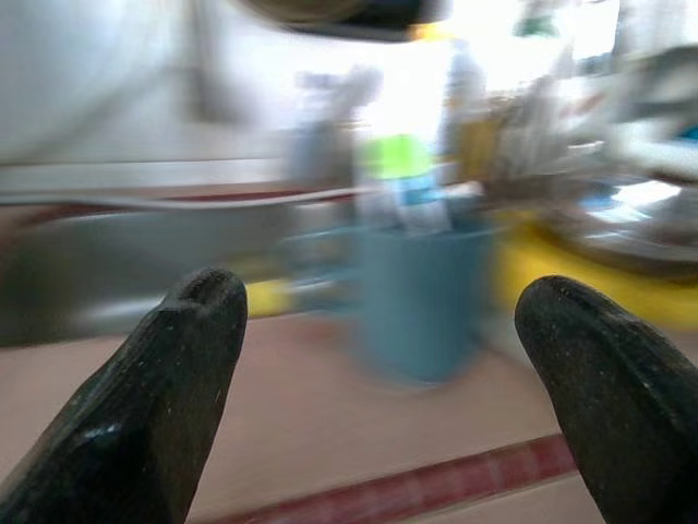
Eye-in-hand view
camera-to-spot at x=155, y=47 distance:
56.1 cm
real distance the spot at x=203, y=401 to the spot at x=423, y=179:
21.0 cm
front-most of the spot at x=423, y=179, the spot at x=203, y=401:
the spot at x=203, y=401
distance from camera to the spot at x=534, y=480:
20.2 cm
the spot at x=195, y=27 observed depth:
56.5 cm
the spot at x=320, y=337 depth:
28.6 cm
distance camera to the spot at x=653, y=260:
22.0 cm
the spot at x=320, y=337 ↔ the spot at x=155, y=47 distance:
48.5 cm
